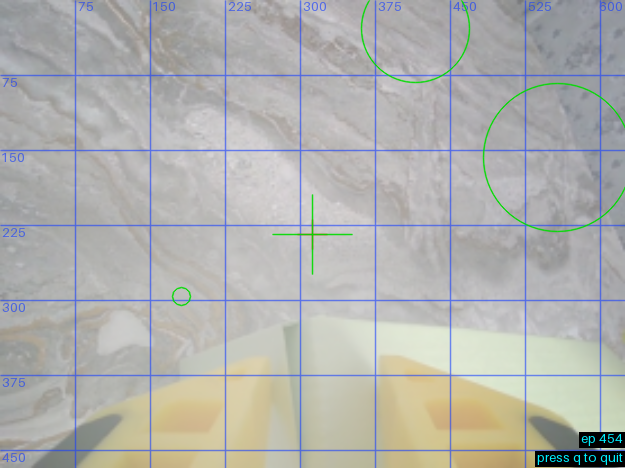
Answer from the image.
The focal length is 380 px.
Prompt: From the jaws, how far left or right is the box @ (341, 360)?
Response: 0.2 inches right.

